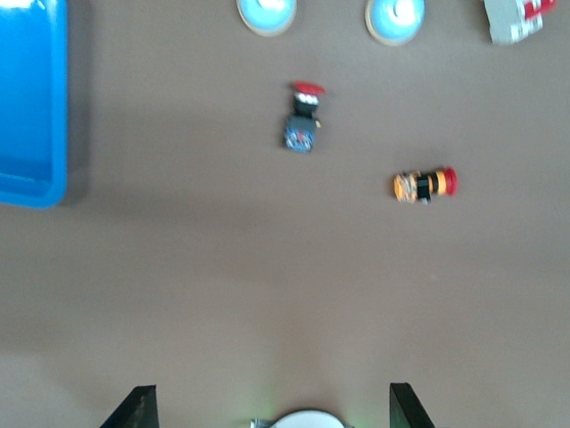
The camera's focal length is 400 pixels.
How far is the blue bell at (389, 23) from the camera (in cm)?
43.6
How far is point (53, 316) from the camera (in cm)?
57.8
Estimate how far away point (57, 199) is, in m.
0.478
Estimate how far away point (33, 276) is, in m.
0.550
